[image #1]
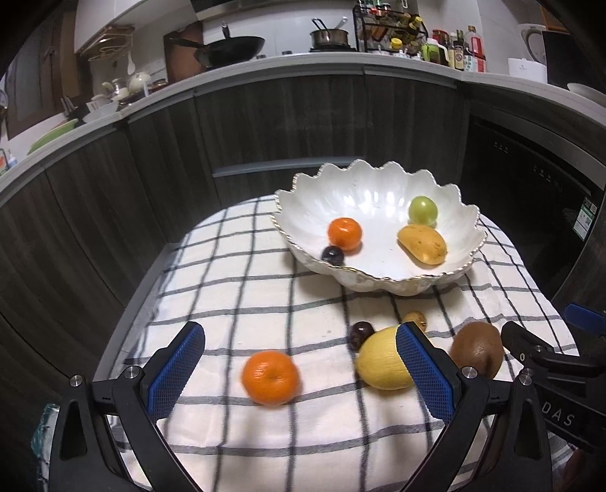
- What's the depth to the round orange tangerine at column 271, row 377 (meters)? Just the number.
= 0.158
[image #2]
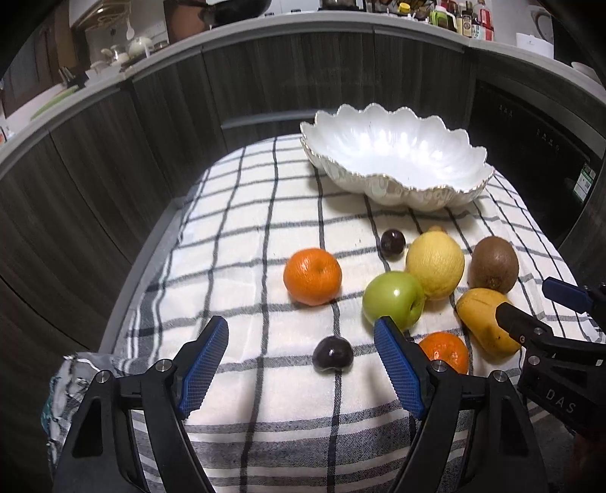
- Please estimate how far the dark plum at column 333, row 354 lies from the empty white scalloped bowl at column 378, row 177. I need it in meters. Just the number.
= 0.160
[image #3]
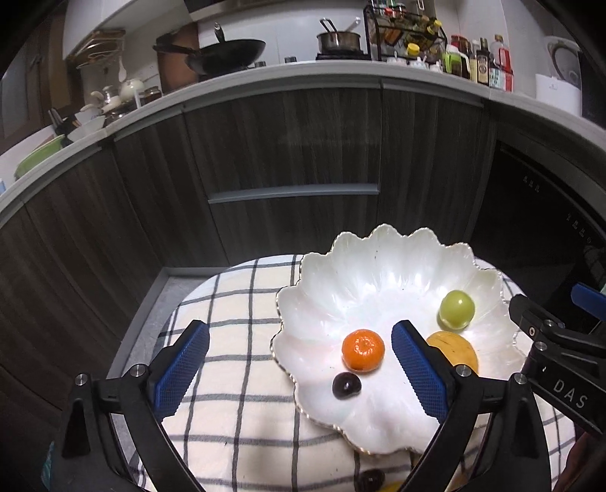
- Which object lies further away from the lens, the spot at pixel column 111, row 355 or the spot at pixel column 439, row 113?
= spot at pixel column 111, row 355
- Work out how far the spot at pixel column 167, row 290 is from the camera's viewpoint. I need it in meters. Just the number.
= 1.007
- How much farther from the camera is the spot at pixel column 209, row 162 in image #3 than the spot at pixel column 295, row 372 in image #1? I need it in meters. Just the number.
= 0.504
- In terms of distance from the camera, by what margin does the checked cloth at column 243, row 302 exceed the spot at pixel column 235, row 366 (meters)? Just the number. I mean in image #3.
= 0.075
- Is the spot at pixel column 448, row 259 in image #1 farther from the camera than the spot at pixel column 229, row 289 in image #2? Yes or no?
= Yes.
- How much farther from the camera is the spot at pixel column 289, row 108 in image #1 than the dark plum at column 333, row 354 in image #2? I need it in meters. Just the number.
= 0.518
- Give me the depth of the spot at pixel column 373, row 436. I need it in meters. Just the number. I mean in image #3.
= 0.150
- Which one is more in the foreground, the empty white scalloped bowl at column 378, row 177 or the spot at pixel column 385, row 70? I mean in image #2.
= empty white scalloped bowl at column 378, row 177
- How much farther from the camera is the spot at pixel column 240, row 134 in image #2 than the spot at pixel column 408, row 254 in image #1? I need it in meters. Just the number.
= 0.522
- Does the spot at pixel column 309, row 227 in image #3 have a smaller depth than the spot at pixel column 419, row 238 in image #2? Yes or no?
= No.
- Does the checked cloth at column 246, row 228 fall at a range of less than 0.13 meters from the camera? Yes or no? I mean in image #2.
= No.
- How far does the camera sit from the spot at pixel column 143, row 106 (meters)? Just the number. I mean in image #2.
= 0.654
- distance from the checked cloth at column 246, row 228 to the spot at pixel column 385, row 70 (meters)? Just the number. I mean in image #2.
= 0.764
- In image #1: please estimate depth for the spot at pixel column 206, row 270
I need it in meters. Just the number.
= 0.311
